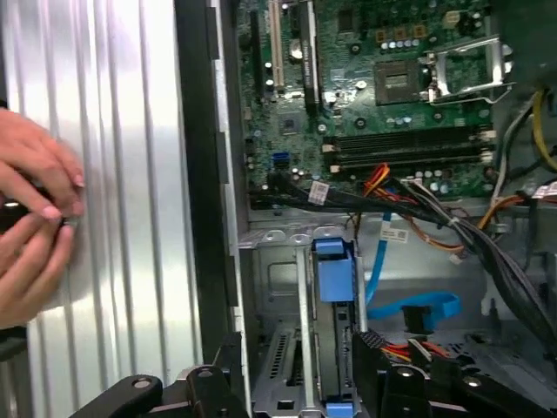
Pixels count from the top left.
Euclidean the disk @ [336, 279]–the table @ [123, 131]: 312 mm.
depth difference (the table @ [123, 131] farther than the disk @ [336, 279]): 180 mm.
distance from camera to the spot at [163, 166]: 394 mm.
